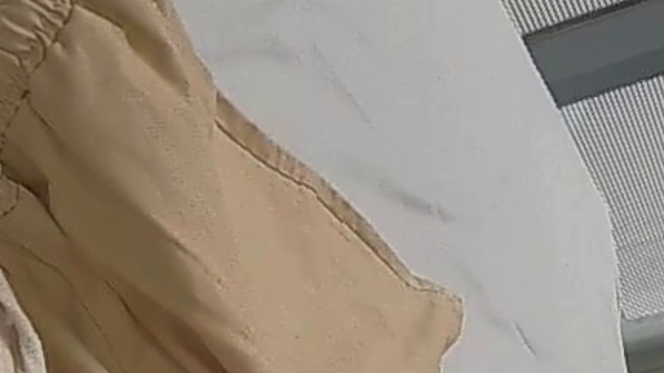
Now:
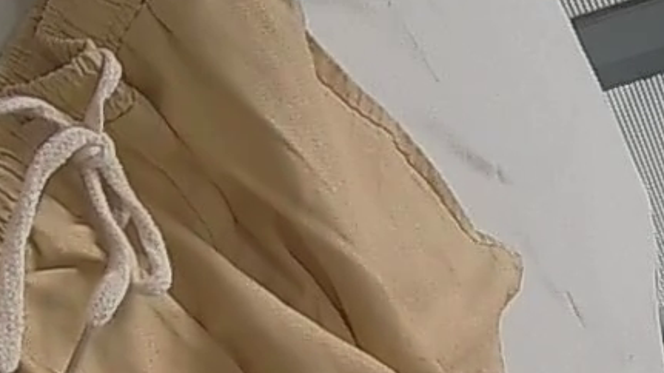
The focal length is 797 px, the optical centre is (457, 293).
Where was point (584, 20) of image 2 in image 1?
[538, 37]
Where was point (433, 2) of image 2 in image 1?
[368, 38]
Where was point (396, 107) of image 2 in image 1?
[324, 155]
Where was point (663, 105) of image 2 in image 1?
[622, 117]
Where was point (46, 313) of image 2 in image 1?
out of view
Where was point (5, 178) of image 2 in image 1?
out of view
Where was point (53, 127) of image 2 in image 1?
out of view
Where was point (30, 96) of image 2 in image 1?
out of view
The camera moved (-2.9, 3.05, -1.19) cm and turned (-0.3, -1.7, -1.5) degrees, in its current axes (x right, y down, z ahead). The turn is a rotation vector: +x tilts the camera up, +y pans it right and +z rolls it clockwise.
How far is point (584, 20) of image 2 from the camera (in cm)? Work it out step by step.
Match in image 1: (538, 37)
Lens distortion: too large to triangulate
Depth ≈ 153.3 cm
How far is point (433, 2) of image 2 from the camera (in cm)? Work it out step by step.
Match in image 1: (368, 38)
Lens distortion: too large to triangulate
Depth ≈ 65.0 cm
